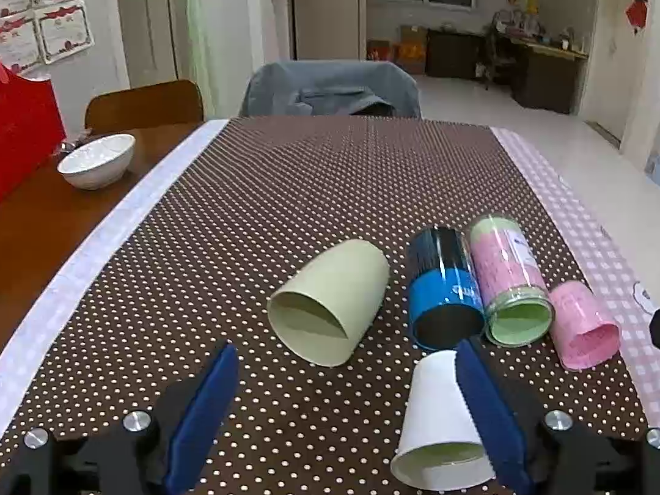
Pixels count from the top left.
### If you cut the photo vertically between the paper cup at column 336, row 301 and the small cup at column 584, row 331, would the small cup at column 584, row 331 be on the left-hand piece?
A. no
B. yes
A

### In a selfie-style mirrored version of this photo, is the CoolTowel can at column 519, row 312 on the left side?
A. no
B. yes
B

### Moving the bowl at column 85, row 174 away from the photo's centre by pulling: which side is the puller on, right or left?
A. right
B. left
B

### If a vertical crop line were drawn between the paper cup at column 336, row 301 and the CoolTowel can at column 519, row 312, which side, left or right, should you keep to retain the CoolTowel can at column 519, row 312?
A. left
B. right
B

